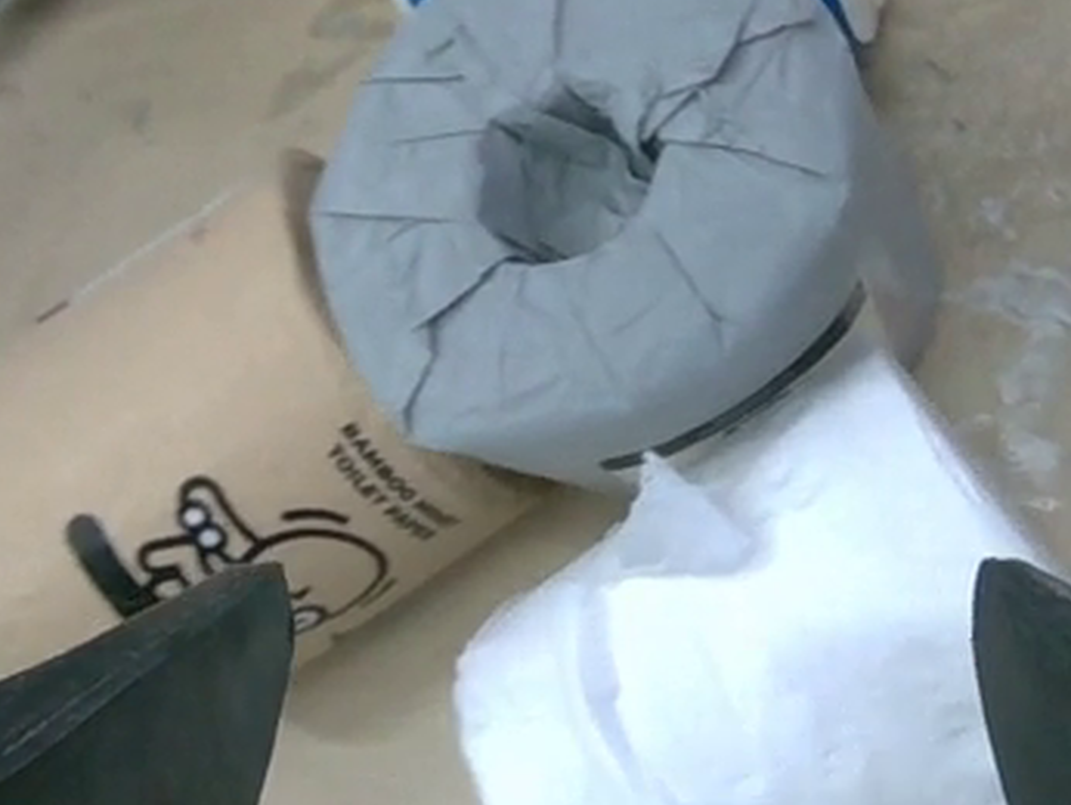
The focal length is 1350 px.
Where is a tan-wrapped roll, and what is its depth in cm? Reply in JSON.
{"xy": [168, 447], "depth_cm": 29.0}
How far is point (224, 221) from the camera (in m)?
0.307
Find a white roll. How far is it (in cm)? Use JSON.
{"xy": [713, 695], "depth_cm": 21.9}
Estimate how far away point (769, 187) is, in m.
0.237
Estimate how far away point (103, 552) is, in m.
0.292
